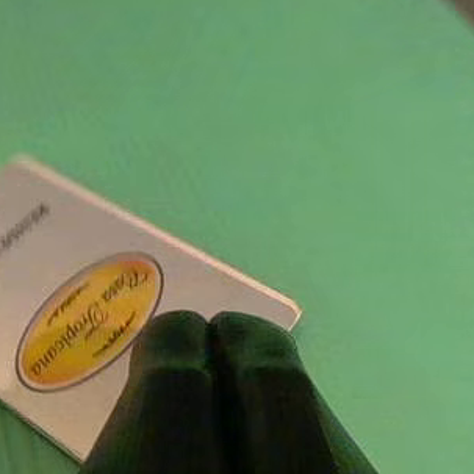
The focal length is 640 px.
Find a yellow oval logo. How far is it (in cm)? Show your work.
Pixel: (64, 318)
Opposite edges: (25, 385), (150, 260)
Size in pixels = √((150 - 25)² + (385 - 260)²) = 177 px
Real size ≈ 3.7 cm
Depth = focal length · real size / size in pixels = 640 · 3.7 / 177 = 13.4 cm
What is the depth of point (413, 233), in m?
0.14
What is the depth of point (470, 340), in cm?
12.8
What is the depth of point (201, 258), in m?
0.14
